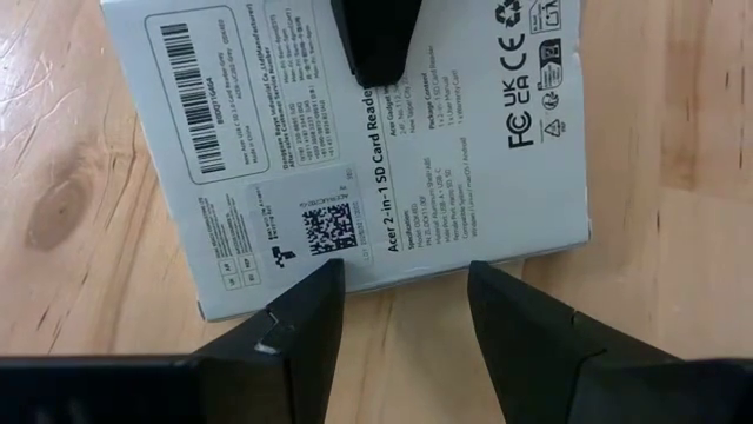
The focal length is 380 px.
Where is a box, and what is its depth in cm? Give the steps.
Position in the image: (414, 177)
Edge pixels: (153, 160), (582, 141)
Apparent span = √((582 - 153)² + (160 - 141)²) = 429 px
Physical span ≈ 10.8 cm
Distance from the camera = focal length · physical span / apparent span = 380 · 10.8 / 429 = 9.6 cm
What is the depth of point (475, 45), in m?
0.09
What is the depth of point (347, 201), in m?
0.10
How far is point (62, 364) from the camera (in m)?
0.04
